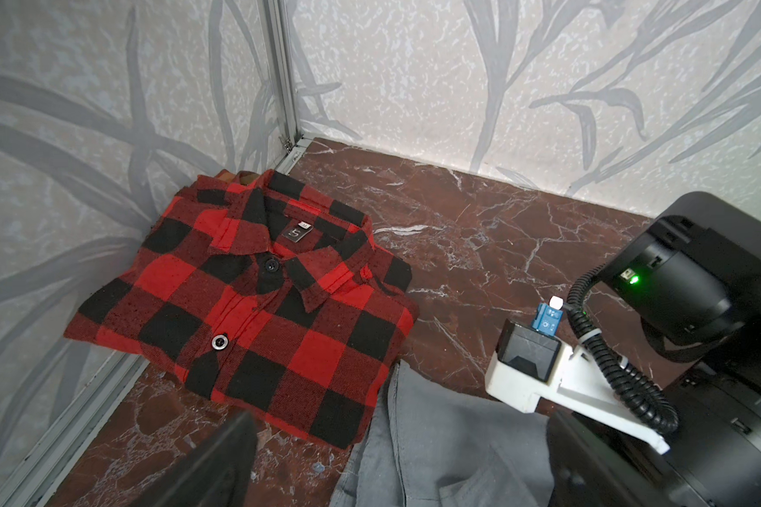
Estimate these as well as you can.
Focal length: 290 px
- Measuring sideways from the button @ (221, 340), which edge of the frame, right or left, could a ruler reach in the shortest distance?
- Left
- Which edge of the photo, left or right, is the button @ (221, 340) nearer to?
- Left
